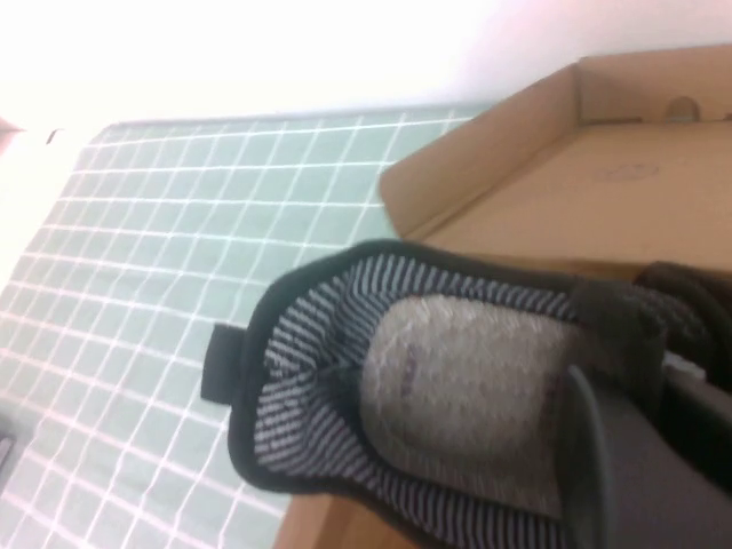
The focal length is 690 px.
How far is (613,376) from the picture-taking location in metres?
0.109

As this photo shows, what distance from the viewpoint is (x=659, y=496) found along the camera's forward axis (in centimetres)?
7.8

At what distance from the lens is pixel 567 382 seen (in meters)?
0.118

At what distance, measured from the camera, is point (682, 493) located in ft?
0.257

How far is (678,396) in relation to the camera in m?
0.101
